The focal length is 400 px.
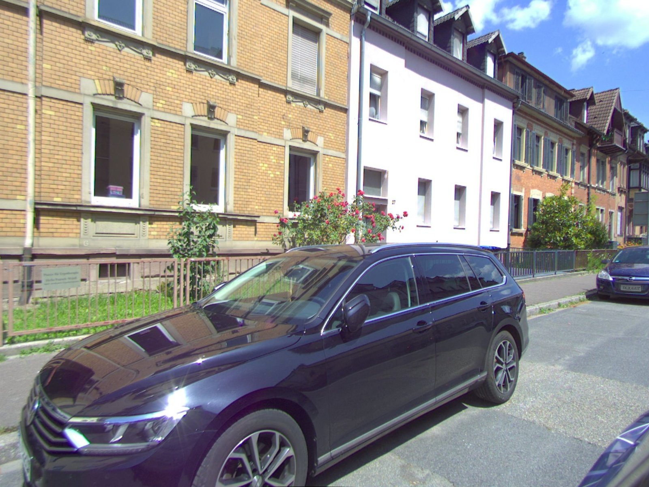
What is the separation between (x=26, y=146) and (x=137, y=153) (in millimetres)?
1908

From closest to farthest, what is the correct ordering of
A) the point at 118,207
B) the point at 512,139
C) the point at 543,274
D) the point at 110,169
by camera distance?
the point at 118,207 → the point at 110,169 → the point at 543,274 → the point at 512,139

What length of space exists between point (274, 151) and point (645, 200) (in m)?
25.9

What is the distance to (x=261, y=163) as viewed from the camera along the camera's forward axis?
398 inches

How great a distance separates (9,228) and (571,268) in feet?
59.9

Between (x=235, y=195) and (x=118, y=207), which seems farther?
(x=235, y=195)

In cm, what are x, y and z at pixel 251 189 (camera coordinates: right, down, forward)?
(-180, -128, 983)

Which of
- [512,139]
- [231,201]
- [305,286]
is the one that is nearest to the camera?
[305,286]

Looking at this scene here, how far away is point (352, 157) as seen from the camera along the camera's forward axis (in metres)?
12.1

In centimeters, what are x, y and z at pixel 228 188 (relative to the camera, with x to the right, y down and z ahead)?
(-228, -126, 941)

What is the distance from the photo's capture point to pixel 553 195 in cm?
1991

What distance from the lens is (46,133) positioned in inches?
273

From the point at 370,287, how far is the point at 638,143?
136 ft

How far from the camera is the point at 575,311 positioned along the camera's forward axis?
29.6 feet

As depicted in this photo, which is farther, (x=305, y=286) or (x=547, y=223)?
(x=547, y=223)

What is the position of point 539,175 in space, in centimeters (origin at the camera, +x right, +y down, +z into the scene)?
(1122, -344, 2156)

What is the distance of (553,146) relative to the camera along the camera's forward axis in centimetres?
2334

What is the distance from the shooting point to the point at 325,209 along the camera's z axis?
9.09 m

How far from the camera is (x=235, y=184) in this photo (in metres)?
9.54

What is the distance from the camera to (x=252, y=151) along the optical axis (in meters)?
9.80

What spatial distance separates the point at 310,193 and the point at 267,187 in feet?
5.44

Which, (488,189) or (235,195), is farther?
(488,189)

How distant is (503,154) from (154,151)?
1568 centimetres
